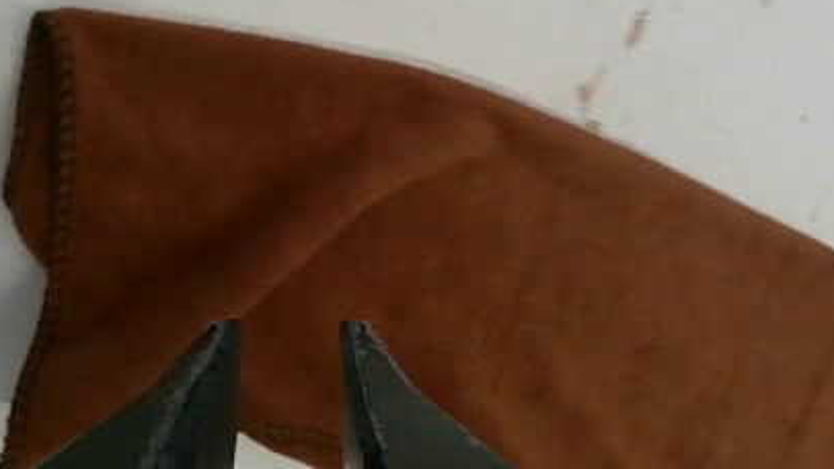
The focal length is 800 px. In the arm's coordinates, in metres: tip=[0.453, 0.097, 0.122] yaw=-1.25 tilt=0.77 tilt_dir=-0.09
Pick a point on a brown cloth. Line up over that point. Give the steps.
Brown cloth: pixel (621, 328)
Going straight down, the gripper lands at: (184, 231)
Offset right in the image ≈ 0.175 m
Offset up in the image ≈ -0.052 m
Image right, in the arm's axes = (cos(yaw), sin(yaw)) = (cos(-1.25), sin(-1.25)) = (0.315, -0.949)
Image up, in the arm's axes = (-sin(yaw), cos(yaw)) = (0.949, 0.315)
Move = offset right × image right + offset up × image up = 0.175 × (0.315, -0.949) + (-0.052) × (0.949, 0.315) = (0.006, -0.182) m
New position = tip + move = (0.453, 0.097) + (0.006, -0.182) = (0.459, -0.085) m
Length of the move = √(0.006² + (-0.182)²) = 0.182 m
Lined up already (within 0.02 m)? 0.182 ≥ 0.02, so no
